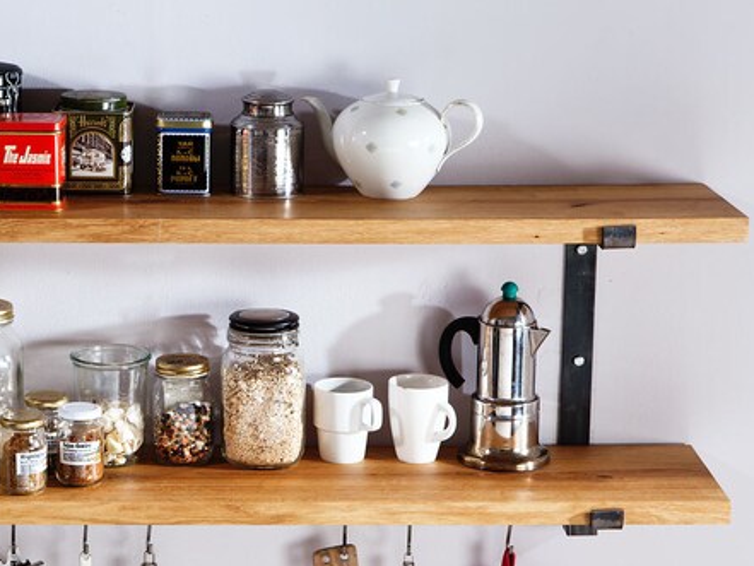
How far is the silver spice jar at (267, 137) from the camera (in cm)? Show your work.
Endpoints: (267, 90), (267, 198)
Actual size ≈ 12.4 cm
Size in the image = 198 − 90 = 108 px
Focal length ≈ 1660 px
Distance = focal length × actual size ÷ size in the image = 1660 × 12.4 ÷ 108 = 190.6 cm
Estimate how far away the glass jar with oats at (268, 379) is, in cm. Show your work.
Endpoints: (263, 308), (263, 469)
Actual size ≈ 18.9 cm
Size in the image = 469 − 308 = 161 px
Distance = focal length × actual size ÷ size in the image = 1660 × 18.9 ÷ 161 = 194.9 cm
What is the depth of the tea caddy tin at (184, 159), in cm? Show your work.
Endpoints: (182, 110), (182, 195)
Actual size ≈ 9.8 cm
Size in the image = 195 − 110 = 85 px
Distance = focal length × actual size ÷ size in the image = 1660 × 9.8 ÷ 85 = 191.4 cm
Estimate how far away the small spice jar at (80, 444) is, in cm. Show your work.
Endpoints: (80, 401), (80, 487)
Actual size ≈ 9.8 cm
Size in the image = 487 − 401 = 86 px
Distance = focal length × actual size ÷ size in the image = 1660 × 9.8 ÷ 86 = 189.2 cm
